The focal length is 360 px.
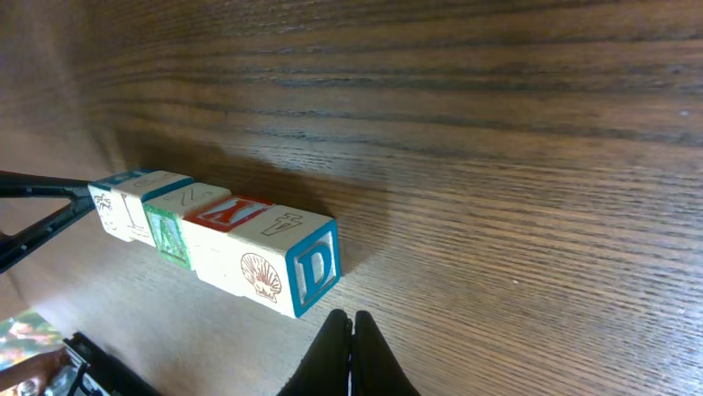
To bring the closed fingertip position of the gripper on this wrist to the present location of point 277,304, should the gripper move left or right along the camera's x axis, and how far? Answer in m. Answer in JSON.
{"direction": "left", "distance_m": 0.026}

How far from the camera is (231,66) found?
0.144 metres

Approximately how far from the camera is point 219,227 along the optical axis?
14.0cm

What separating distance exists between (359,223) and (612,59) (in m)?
0.089

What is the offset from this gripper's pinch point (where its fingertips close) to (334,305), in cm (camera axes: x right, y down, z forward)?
(-0.6, 1.4, 6.8)

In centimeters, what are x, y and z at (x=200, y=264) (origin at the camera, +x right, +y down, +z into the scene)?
(-6.5, 3.0, 15.5)

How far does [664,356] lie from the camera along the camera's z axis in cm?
9.3

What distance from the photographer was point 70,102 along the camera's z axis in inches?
9.70

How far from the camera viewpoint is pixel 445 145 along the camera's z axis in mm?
105

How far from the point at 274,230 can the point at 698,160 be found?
4.71 inches

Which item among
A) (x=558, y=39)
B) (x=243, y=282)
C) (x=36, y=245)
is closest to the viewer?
(x=558, y=39)

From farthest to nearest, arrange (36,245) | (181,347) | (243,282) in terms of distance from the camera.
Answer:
(181,347), (36,245), (243,282)

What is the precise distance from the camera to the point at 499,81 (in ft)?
0.299

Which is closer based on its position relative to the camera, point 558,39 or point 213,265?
point 558,39

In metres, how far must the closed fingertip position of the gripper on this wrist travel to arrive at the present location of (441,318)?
0.050

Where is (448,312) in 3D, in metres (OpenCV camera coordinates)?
(0.036, 0.042, 0.128)

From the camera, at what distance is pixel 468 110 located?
98 millimetres

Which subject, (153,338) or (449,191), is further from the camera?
(153,338)

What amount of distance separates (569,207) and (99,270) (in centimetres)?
41.2

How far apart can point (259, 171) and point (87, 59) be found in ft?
0.479

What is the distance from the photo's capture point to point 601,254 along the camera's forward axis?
0.092 meters

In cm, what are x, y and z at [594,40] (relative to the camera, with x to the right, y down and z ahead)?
(5.4, -3.4, 7.7)

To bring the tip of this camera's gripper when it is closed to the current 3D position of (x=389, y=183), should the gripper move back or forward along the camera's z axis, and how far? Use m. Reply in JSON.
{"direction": "forward", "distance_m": 0.027}

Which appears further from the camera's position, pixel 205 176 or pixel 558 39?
pixel 205 176

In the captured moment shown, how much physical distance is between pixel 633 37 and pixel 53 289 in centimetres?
69.6

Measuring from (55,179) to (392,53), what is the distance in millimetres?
224

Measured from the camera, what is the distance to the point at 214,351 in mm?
264
